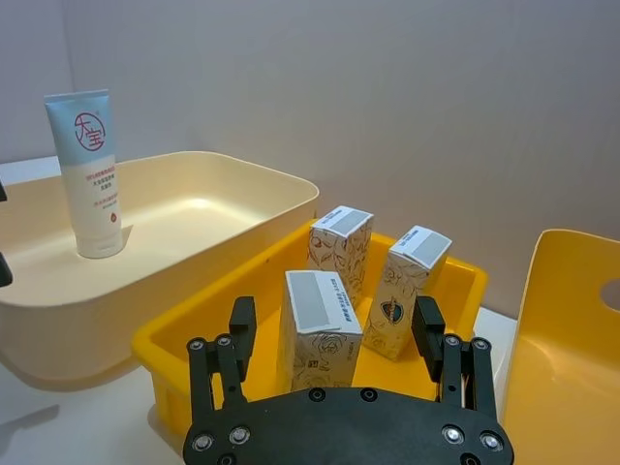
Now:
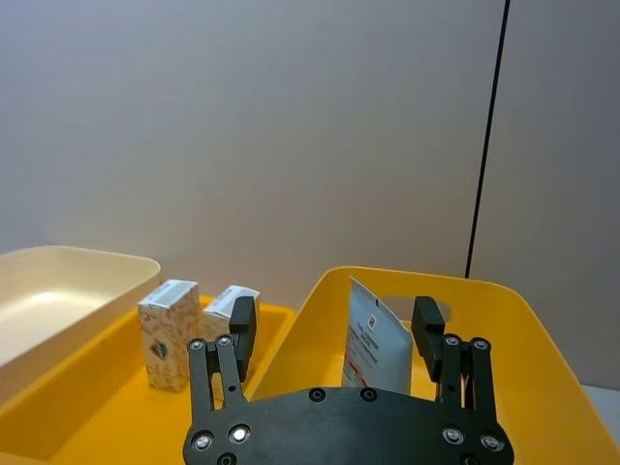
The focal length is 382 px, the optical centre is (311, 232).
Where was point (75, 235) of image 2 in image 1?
[233, 144]
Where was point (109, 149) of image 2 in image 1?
[285, 49]
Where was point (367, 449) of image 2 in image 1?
on the gripper
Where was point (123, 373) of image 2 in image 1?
[278, 298]
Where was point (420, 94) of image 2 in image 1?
out of view
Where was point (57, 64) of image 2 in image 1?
out of view
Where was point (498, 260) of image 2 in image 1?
out of view
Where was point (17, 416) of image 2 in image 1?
[190, 321]
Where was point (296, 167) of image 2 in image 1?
[524, 87]
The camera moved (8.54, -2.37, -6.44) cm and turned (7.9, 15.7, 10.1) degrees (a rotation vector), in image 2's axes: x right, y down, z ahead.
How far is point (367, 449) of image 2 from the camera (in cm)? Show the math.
Match in image 1: it moves with the camera, so can't triangulate
Depth ≈ 10.2 cm
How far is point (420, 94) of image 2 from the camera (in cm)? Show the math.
Match in image 1: out of view, so can't triangulate
Depth ≈ 39.0 cm
